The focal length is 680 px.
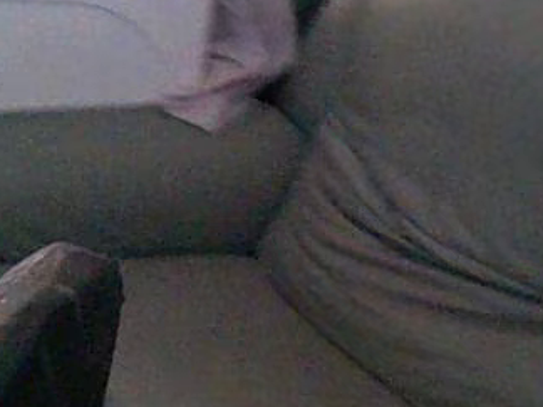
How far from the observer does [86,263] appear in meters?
0.09

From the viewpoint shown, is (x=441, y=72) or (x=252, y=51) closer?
(x=441, y=72)

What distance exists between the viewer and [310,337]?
0.75 m

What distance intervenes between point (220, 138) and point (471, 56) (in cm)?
36.0

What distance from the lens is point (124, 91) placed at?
2.826 ft

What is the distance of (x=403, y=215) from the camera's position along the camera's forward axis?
0.65 meters

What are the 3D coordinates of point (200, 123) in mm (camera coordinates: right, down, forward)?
(-90, -102, 875)

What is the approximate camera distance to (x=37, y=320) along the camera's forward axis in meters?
0.07

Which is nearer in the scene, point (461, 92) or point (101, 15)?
point (461, 92)

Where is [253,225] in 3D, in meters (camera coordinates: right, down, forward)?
(-0.021, 0.028, 0.856)

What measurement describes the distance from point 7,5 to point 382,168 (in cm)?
44.6

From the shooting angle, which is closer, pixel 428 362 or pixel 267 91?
pixel 428 362

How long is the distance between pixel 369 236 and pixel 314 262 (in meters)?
0.07

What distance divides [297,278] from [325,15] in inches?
14.10

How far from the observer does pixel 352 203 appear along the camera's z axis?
0.68 m

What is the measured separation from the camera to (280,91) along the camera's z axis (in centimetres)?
96.0

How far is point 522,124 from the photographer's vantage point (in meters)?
0.56

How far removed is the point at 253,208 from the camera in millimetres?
847

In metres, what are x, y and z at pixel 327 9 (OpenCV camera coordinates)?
(0.073, -0.249, 0.874)

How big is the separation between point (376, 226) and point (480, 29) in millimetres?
209

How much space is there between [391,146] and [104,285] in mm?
582
